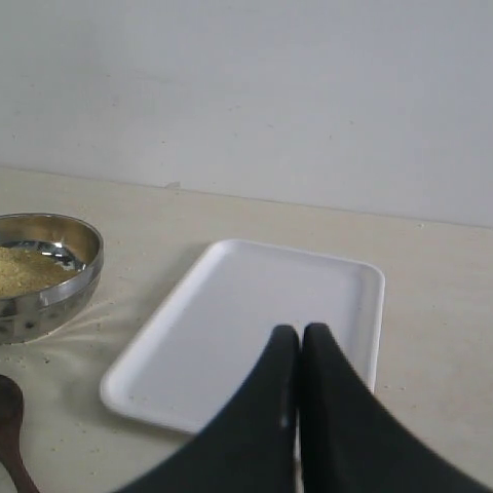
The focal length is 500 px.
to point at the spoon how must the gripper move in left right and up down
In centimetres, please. 20.7 centimetres left, 16.0 centimetres down.
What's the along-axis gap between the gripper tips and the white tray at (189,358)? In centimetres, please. 25.0 centimetres.
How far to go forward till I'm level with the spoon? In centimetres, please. 19.0 centimetres.
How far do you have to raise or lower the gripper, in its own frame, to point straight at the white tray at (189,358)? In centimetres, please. 17.5 centimetres down.
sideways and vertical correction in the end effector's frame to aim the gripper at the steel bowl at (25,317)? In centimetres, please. 20.3 centimetres left, 12.4 centimetres down.
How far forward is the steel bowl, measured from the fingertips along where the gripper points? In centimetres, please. 23.0 centimetres.
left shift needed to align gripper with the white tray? Yes.
